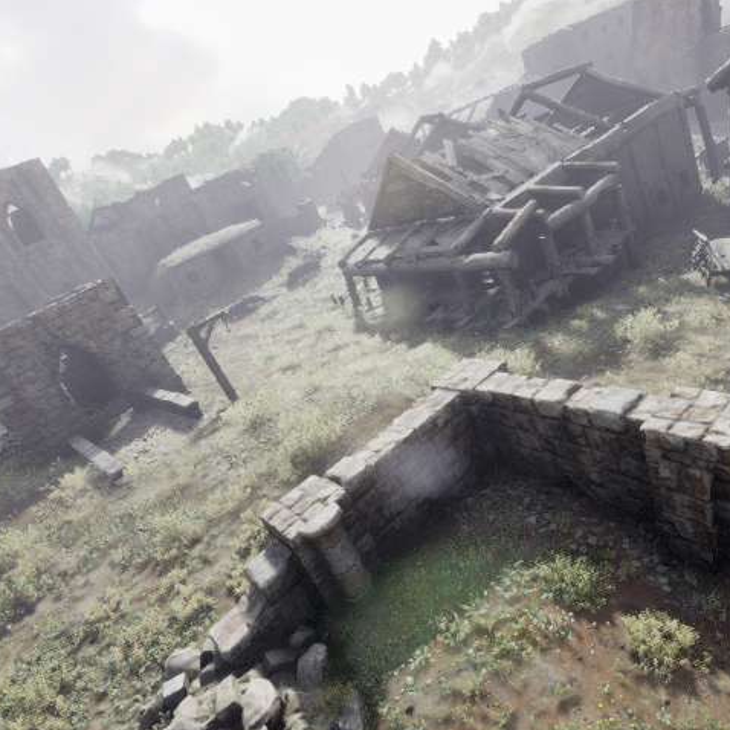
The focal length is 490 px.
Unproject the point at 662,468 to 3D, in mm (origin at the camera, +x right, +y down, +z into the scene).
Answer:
(4577, 1589, 7157)

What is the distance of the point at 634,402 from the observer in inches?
310

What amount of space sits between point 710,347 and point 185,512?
14.8m

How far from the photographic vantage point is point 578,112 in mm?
23327

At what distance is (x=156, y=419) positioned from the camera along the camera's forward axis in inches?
785

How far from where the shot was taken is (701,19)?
37.7 meters

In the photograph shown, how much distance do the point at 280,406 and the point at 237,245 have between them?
78.1 feet

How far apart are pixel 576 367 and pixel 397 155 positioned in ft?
42.4

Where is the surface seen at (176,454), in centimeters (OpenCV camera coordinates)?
(-582, 280, 1564)

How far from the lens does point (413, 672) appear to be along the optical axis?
7.47 meters

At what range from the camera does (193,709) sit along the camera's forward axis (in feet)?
25.4

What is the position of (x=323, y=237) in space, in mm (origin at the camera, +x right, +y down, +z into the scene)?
(-3441, -10762, 42088)

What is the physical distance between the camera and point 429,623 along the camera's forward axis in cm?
816

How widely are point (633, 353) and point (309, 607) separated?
1081 centimetres

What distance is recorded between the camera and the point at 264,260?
38095 millimetres

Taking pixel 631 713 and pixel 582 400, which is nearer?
pixel 631 713

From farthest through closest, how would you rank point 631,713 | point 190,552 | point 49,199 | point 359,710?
point 49,199, point 190,552, point 359,710, point 631,713

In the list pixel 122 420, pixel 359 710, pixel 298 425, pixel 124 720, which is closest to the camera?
pixel 359 710

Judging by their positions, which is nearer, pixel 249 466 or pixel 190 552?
pixel 190 552

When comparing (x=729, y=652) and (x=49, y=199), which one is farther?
(x=49, y=199)

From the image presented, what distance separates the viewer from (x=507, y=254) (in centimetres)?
1625

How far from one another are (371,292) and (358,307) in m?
2.09

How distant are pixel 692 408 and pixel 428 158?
17.8 m
